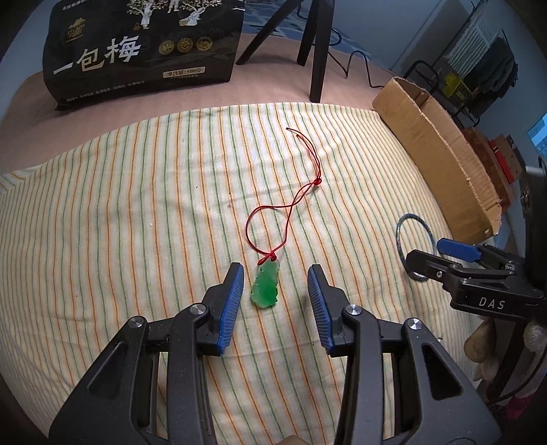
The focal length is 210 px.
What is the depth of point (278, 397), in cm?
9.8
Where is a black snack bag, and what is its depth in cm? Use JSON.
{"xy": [149, 61], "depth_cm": 14.2}
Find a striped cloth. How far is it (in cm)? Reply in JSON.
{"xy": [128, 224], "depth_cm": 11.7}
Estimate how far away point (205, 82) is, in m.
0.198
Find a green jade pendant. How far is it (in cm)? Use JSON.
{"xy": [265, 288], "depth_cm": 12.6}
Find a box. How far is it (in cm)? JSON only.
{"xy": [418, 135], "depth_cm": 21.1}
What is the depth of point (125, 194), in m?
0.124
